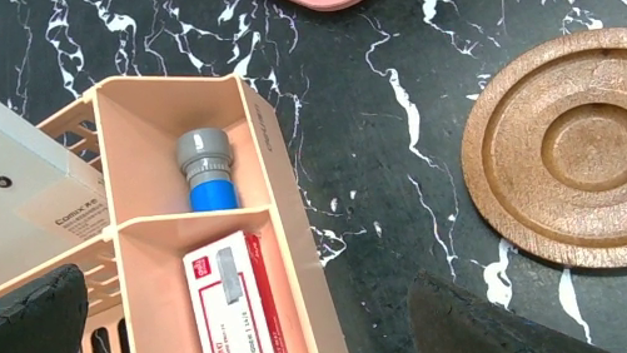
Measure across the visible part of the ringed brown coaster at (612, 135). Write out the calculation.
Actual size ≈ 10.6 cm
Edge pixels: (611, 29), (611, 267)
Size in pixels = 267 - 29 = 238 px
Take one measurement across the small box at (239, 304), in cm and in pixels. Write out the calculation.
Actual size ≈ 4.0 cm
Edge pixels: (196, 315), (271, 297)
Size in pixels = √((271 - 196)² + (315 - 297)²) = 77 px
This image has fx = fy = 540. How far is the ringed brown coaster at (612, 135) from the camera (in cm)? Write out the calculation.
Depth = focal length × actual size / size in pixels = 540 × 10.6 / 238 = 24.1 cm
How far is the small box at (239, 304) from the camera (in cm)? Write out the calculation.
Depth = focal length × actual size / size in pixels = 540 × 4.0 / 77 = 28.1 cm
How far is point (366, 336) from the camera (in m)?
0.270
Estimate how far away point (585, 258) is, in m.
0.225
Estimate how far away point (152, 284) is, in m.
0.257
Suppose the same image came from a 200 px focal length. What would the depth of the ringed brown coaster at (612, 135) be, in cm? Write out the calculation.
Depth = focal length × actual size / size in pixels = 200 × 10.6 / 238 = 8.9 cm
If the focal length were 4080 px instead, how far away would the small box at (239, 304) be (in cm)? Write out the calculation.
Depth = focal length × actual size / size in pixels = 4080 × 4.0 / 77 = 211.9 cm
